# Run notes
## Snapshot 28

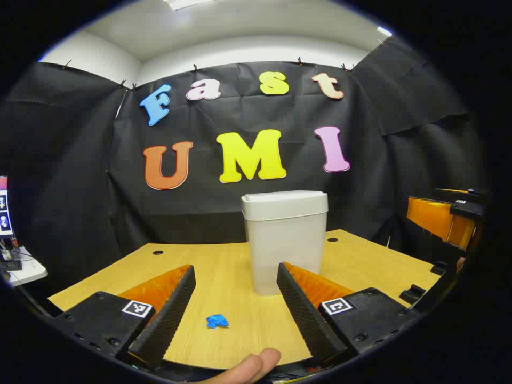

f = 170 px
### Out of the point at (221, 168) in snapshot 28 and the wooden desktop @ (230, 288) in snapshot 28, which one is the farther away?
The point at (221, 168) in snapshot 28 is the farther one.

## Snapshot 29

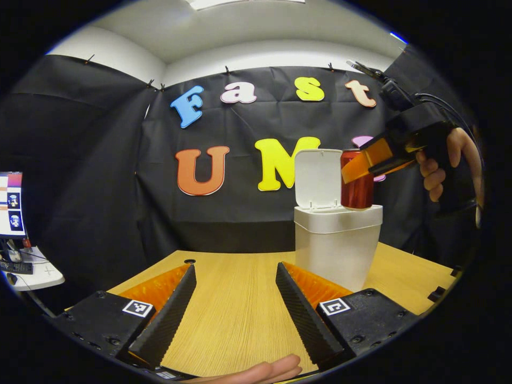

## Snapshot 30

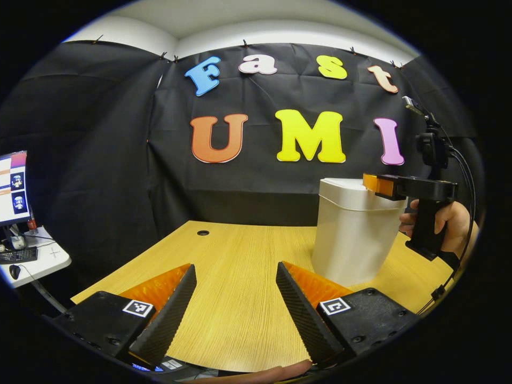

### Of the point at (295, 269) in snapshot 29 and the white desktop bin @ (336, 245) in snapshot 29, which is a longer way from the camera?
The farther one is the white desktop bin @ (336, 245) in snapshot 29.

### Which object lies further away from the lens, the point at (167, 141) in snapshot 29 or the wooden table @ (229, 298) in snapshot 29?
The point at (167, 141) in snapshot 29.

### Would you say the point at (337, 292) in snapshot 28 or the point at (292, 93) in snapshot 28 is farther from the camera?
The point at (292, 93) in snapshot 28 is the more distant one.

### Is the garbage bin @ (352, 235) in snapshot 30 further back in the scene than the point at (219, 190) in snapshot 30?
no

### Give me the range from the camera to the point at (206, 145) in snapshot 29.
It's roughly 827 mm from the lens.

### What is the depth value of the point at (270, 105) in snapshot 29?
The camera is 856 mm from the point at (270, 105) in snapshot 29.

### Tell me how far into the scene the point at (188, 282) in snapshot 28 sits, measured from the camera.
Looks like 111 mm.

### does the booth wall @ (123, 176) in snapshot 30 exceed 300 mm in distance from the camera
yes

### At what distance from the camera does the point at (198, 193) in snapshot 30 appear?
Close to 777 mm.

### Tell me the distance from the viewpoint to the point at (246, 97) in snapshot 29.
Approximately 863 mm.

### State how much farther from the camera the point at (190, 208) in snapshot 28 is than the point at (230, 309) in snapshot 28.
Approximately 485 mm.

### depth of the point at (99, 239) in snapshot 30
Looks like 480 mm.

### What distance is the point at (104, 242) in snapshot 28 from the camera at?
That's 597 mm.

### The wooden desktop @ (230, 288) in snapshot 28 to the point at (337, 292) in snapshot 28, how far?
Just about 406 mm.

